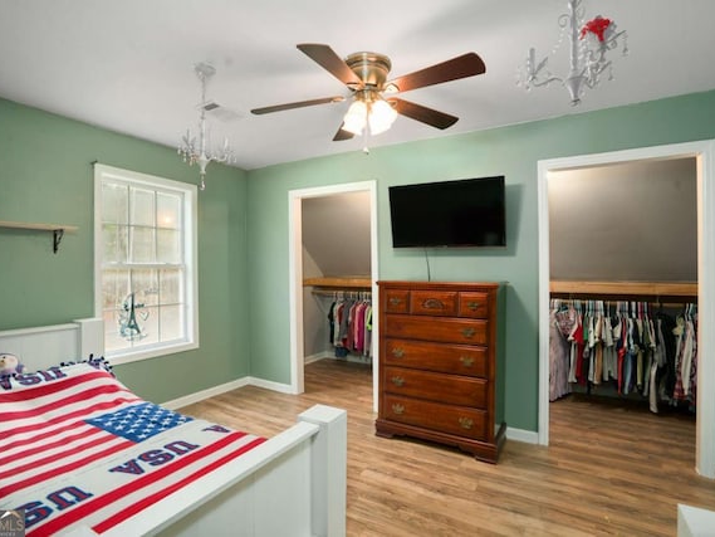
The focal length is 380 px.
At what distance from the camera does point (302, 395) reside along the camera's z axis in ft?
13.0

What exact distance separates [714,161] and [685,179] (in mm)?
878

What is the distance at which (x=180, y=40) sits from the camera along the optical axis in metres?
1.81

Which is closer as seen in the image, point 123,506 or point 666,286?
point 123,506

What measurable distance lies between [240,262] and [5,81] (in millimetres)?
2397

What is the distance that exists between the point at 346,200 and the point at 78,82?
2.73 meters

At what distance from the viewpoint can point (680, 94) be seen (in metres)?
2.47

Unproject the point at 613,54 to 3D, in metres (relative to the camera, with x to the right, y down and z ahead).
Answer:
(1.30, -1.09, 2.00)

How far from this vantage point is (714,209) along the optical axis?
7.87 ft

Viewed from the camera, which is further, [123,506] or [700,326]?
[700,326]

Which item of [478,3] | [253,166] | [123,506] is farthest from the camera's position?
[253,166]

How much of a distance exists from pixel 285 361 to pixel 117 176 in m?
2.32

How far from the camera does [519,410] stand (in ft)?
9.80

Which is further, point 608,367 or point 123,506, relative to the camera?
point 608,367

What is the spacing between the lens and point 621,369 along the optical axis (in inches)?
140

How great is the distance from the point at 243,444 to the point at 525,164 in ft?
8.78

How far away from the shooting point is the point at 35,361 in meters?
2.48

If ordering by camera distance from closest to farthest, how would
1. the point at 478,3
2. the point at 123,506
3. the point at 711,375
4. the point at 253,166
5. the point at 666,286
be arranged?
the point at 123,506 < the point at 478,3 < the point at 711,375 < the point at 666,286 < the point at 253,166

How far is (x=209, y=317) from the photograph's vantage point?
385 cm

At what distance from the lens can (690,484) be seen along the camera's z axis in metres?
2.37

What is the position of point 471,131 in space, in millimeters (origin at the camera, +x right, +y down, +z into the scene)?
(917, -1102, 3124)

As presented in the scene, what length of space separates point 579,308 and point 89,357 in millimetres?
4248

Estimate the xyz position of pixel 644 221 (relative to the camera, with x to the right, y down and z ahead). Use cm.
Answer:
(253, -41, 348)
